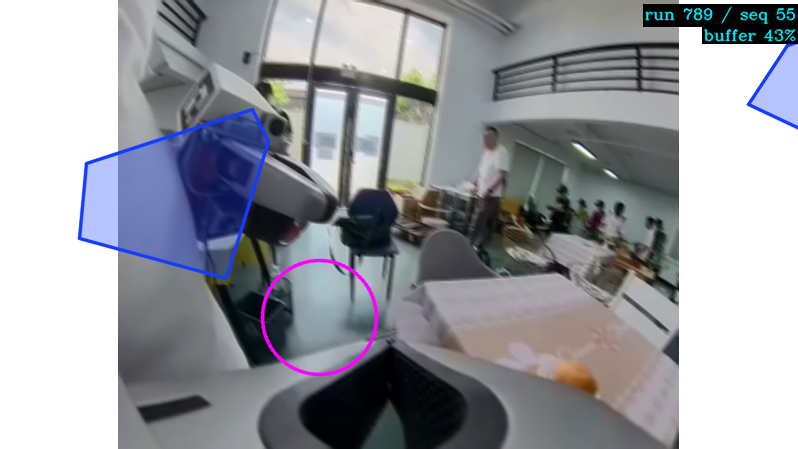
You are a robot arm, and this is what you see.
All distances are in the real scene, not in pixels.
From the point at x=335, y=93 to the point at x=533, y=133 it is 506 cm.
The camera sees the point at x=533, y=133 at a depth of 486 cm.
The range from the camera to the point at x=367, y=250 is 153 cm.
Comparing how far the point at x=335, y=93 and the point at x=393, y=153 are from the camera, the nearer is the point at x=335, y=93.
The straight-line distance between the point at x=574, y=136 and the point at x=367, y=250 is 524 cm.
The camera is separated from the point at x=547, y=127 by 393 cm.
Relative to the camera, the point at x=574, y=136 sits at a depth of 369 cm.
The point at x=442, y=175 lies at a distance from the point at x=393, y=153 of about 116 cm.
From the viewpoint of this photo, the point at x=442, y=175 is 450 cm away.
